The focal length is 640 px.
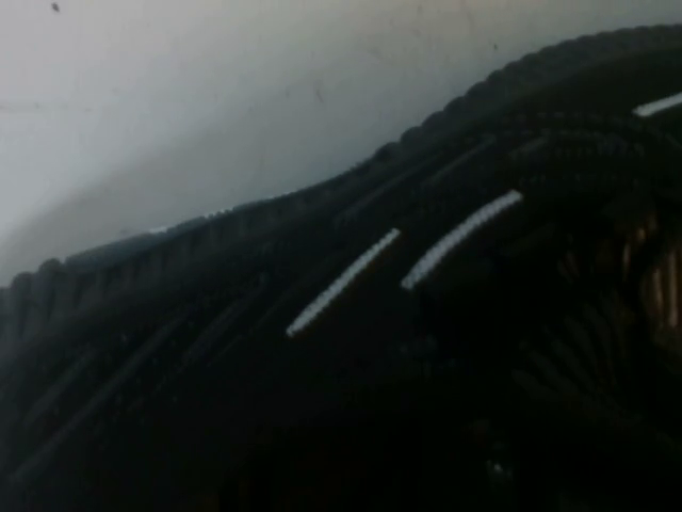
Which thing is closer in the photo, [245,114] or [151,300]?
[151,300]

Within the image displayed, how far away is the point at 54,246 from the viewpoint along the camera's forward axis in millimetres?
176

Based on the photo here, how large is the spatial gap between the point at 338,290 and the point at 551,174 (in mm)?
54

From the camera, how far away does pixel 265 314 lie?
4.69 inches

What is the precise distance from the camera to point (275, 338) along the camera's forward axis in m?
0.118

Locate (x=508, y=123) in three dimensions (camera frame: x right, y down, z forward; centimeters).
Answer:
(3.8, -3.0, 13.9)

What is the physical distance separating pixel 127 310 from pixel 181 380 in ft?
0.068

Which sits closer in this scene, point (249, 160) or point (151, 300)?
point (151, 300)

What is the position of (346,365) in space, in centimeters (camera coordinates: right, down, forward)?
(0.3, 1.9, 11.9)

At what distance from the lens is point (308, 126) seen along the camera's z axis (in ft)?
0.596

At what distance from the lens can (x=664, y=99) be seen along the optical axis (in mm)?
147

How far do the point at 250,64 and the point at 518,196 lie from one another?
3.26 inches

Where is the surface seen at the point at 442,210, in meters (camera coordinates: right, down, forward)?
(0.023, -0.011, 0.131)

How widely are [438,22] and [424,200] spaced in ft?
0.246

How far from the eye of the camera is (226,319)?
0.119 m

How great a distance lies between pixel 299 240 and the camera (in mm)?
126

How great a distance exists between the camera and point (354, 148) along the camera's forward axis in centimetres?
18.6

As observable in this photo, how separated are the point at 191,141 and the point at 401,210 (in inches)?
2.93

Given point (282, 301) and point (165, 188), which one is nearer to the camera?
point (282, 301)

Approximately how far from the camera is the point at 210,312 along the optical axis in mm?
120

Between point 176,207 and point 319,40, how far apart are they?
6.1cm
